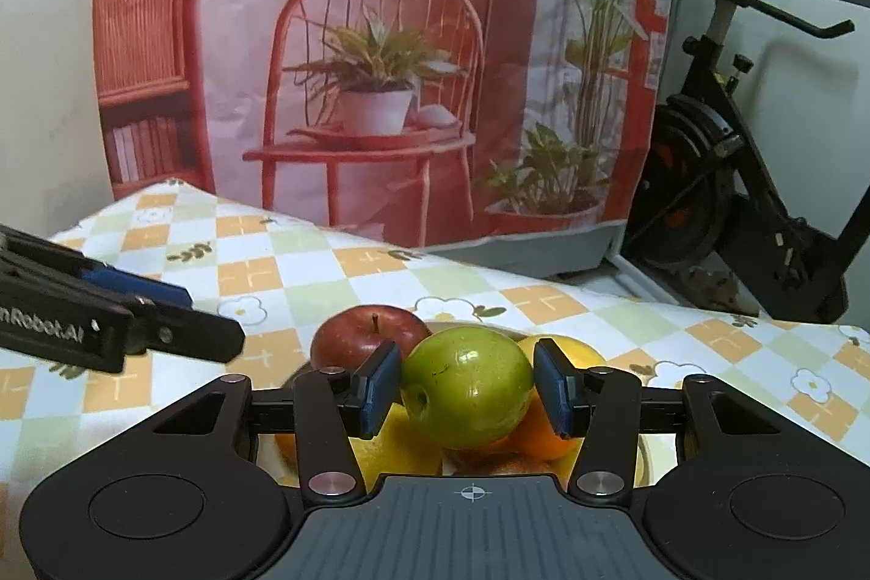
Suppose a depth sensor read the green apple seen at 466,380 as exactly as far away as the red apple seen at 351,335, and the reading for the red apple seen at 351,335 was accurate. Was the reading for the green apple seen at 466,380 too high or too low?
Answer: Too high.
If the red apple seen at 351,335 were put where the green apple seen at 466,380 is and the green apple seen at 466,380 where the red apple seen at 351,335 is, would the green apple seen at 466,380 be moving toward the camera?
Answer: No.
